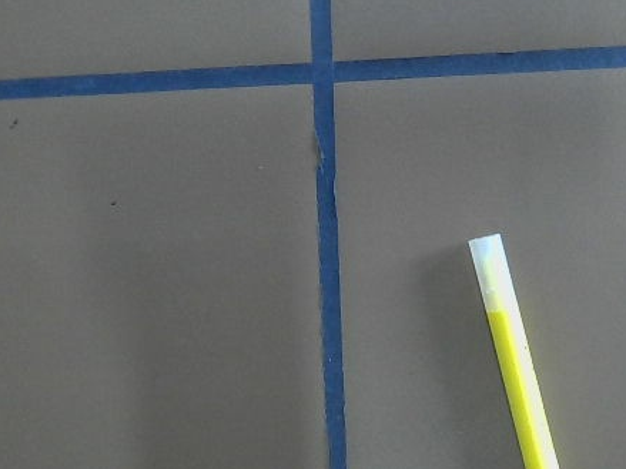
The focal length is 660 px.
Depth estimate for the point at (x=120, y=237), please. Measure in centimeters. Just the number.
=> 34.4
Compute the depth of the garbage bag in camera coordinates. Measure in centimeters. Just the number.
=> Not in the image.
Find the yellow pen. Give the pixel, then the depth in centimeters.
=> (x=515, y=369), 31.1 cm
